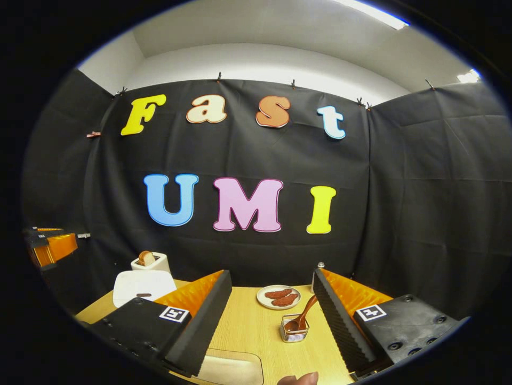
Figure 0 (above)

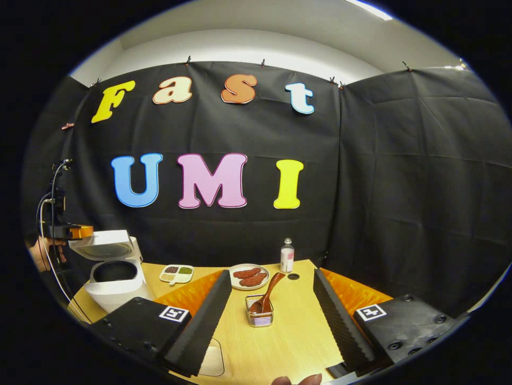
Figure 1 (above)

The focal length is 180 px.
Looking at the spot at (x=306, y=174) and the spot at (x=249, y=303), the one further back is the spot at (x=306, y=174).
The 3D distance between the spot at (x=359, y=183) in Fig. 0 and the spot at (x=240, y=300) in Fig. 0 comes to 40 in.
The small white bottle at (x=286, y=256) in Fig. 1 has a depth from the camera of 27 in.
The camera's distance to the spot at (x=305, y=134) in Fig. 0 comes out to 37 in.
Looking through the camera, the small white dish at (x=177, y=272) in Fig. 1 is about 26 in away.
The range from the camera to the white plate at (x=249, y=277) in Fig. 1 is 26 in.
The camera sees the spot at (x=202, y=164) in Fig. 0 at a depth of 34 in.
